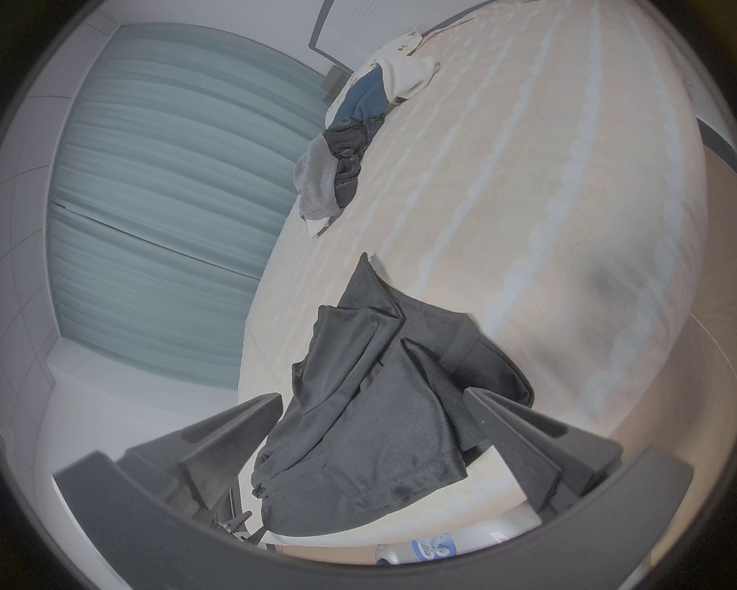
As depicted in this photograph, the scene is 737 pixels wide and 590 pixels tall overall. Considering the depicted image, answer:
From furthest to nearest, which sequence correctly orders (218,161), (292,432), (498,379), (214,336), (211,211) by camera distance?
(214,336) > (211,211) > (218,161) > (292,432) > (498,379)

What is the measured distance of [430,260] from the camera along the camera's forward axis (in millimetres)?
175

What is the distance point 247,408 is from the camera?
0.218 feet

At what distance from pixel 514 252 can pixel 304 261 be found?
0.470 meters

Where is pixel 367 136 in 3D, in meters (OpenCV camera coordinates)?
(-0.002, -0.382, 0.405)

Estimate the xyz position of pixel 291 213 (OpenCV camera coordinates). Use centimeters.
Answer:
(-45.7, -48.8, 109.6)

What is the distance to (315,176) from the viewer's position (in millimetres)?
355

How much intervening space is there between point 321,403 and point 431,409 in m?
0.171

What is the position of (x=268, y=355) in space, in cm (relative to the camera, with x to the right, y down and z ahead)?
(-29.7, 17.9, 54.6)

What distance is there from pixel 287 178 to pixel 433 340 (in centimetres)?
165.7

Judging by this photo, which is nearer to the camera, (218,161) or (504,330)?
(504,330)

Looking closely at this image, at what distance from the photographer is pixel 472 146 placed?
0.162 m

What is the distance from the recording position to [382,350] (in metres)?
0.186

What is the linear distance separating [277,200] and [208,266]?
2.679ft

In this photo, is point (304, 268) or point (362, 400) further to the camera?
point (304, 268)

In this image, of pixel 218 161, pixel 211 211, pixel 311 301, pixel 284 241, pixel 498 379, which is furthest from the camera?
pixel 211 211

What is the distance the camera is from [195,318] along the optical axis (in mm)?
1553

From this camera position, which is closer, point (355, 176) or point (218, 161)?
point (355, 176)

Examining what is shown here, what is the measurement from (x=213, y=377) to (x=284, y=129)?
2.664 m

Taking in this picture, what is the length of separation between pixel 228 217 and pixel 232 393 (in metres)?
2.060

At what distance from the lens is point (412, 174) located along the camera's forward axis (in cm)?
23.1

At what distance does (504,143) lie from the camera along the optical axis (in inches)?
5.20

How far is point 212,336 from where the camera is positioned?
1721 mm
